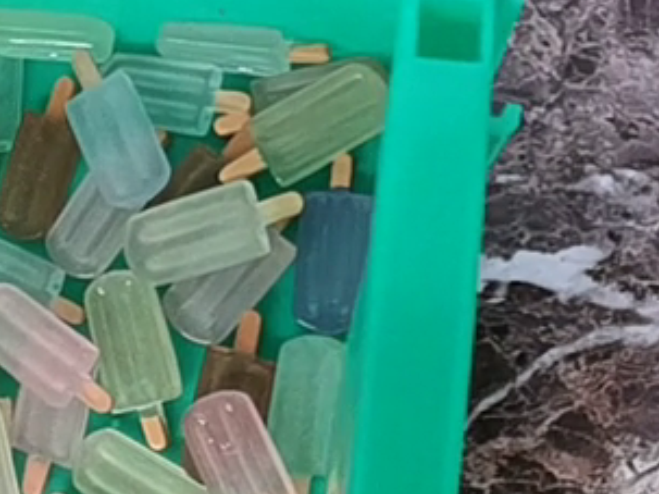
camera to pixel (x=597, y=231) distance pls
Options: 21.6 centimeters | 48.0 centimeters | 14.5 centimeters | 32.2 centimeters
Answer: 14.5 centimeters
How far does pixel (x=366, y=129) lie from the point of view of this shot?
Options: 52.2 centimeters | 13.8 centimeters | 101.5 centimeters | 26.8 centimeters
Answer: 13.8 centimeters
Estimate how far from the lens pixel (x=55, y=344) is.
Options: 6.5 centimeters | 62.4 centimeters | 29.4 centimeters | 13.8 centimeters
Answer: 13.8 centimeters
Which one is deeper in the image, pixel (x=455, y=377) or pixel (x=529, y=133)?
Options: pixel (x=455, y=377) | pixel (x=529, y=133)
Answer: pixel (x=529, y=133)
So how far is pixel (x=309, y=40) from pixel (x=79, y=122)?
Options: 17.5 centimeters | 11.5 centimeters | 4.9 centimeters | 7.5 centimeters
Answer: 4.9 centimeters
